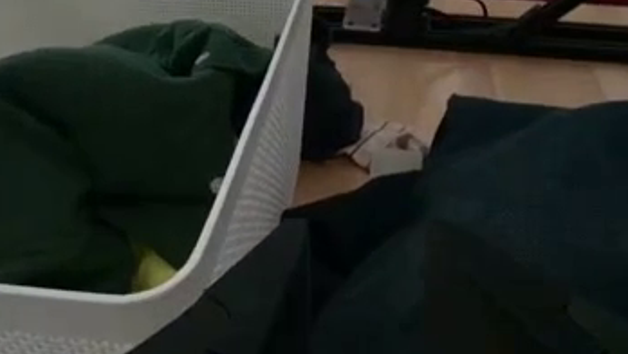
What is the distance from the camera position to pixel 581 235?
26.7 centimetres

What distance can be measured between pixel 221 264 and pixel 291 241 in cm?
14.8

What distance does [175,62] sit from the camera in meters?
0.359

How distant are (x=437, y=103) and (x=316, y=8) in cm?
26.4

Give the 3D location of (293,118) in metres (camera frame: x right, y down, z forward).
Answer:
(-0.016, -0.045, 0.441)

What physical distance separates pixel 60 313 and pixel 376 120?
0.490 m

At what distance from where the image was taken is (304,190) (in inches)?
22.00

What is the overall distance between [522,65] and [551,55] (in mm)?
49

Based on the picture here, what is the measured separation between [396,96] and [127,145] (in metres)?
0.405

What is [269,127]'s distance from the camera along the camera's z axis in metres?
0.308

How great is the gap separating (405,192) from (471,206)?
13.5cm

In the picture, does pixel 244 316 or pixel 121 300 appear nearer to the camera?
pixel 244 316

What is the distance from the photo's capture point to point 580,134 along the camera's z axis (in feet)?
0.991

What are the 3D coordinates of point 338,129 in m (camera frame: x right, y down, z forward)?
(0.024, -0.047, 0.571)

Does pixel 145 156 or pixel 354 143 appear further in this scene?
pixel 354 143

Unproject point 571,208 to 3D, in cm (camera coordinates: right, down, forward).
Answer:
(12.1, 1.5, 27.4)

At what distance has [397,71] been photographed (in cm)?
72.8

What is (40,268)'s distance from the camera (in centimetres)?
31.1

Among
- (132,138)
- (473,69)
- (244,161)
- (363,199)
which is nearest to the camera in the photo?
(244,161)

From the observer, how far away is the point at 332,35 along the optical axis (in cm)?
77.9

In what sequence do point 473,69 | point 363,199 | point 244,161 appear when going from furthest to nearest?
point 473,69 > point 363,199 > point 244,161

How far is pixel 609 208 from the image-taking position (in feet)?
0.884

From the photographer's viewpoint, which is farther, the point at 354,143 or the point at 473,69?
the point at 473,69
